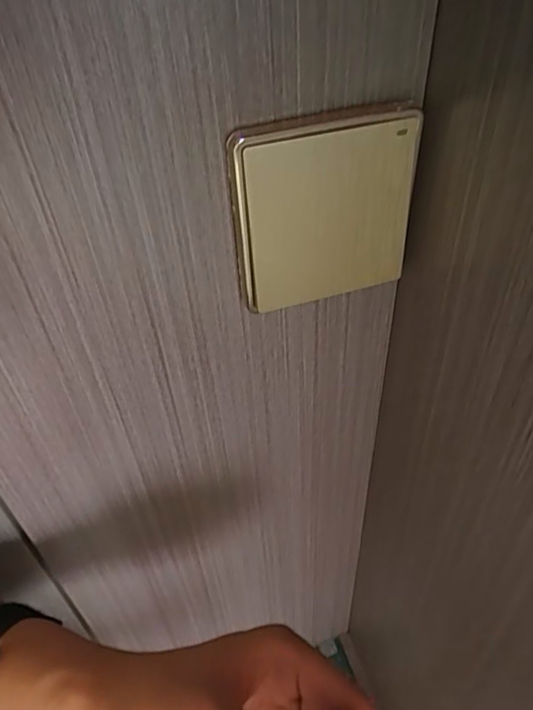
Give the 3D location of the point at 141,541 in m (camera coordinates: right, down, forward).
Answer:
(-0.088, 0.132, 0.372)

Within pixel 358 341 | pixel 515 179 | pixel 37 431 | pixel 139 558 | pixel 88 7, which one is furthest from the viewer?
pixel 139 558

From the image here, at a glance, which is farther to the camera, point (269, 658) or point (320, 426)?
point (320, 426)

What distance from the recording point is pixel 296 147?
211mm

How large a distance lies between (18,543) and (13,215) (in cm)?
23.5

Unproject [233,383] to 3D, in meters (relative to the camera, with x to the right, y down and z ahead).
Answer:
(-0.019, 0.016, 0.300)

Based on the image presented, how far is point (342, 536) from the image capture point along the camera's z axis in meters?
0.458

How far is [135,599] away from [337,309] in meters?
0.283

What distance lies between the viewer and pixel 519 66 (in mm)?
182

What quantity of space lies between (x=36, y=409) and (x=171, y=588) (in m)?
0.222

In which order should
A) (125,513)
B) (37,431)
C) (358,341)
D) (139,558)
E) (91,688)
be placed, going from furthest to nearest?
(139,558) > (125,513) > (358,341) > (37,431) > (91,688)

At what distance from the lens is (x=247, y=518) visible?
0.395 meters

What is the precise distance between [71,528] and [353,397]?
0.654 feet

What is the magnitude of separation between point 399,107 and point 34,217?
155 millimetres

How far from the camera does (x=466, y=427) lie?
10.45 inches

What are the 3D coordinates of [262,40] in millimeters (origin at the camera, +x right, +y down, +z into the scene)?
(-2, -115, 193)

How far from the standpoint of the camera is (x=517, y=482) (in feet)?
0.778

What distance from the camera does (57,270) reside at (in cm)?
22.3

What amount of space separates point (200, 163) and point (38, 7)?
7.3 cm

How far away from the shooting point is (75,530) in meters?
0.339

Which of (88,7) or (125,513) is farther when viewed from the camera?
(125,513)

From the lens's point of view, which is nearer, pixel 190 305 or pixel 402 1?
pixel 402 1

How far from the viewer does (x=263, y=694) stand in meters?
0.245
